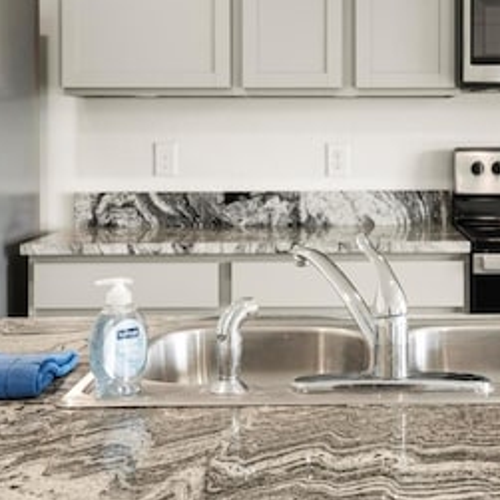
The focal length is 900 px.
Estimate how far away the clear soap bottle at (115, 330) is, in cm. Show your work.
Opposite edges: (118, 277), (118, 397)
Physical span ≈ 15.3 cm
Span in pixels = 397 - 277 = 120 px
Distance from the camera = focal length · physical span / span in pixels = 900 · 15.3 / 120 = 114.8 cm
